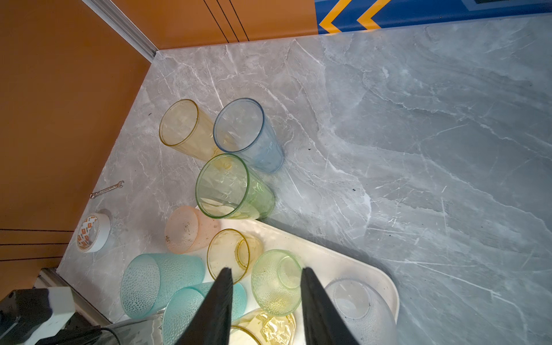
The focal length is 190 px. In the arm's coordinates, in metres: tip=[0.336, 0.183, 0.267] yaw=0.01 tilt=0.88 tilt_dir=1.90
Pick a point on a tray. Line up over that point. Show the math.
Tray: at (332, 266)
Where the gripper would land: (322, 254)
Offset right in the image ~ 0.014 m
Offset up in the image ~ -0.017 m
Image right, in the arm's axes = (cos(yaw), sin(yaw)) = (cos(0.01), sin(0.01)) = (1.000, 0.010)
Image up, in the arm's axes = (-sin(yaw), cos(yaw)) = (-0.010, 1.000)
Move = offset right * image right + offset up * image up = 0.014 * (1.000, 0.010) + (-0.017) * (-0.010, 1.000) = (0.014, -0.017) m
Target = tip + move = (0.336, 0.183) + (0.014, -0.017) = (0.350, 0.166) m
Length of the move = sqrt(0.014**2 + (-0.017)**2) = 0.022 m
Lined up before moving (within 0.02 m)? 0.022 >= 0.02, so no
